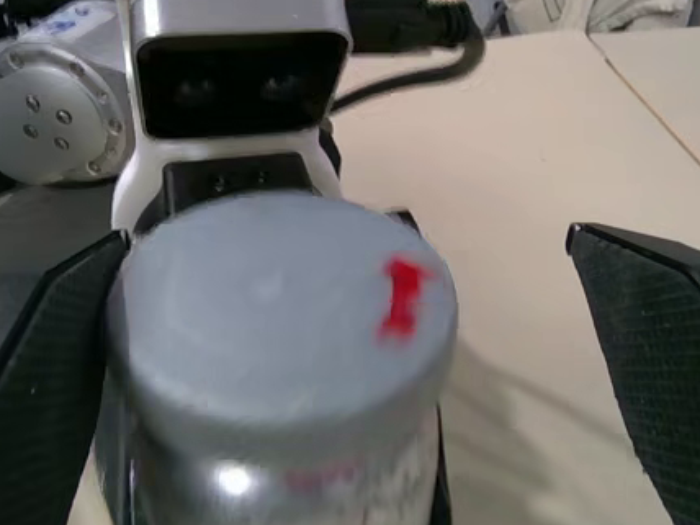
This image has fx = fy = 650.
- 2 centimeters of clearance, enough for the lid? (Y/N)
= N
